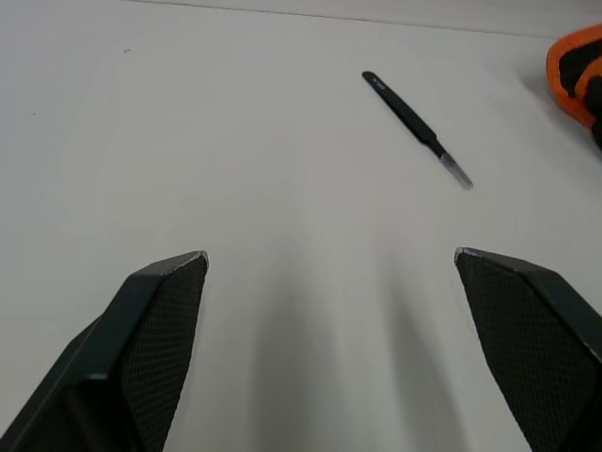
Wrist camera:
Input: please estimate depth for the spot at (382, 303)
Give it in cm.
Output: Approximately 14 centimetres.
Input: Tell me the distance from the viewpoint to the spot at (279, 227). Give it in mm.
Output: It's roughly 165 millimetres from the lens.
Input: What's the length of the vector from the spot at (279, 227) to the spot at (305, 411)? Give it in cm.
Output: 8 centimetres
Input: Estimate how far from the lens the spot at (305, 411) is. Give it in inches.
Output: Close to 5 inches.
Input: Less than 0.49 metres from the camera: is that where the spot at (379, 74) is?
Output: Yep
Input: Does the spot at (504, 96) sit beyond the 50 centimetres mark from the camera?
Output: Nope
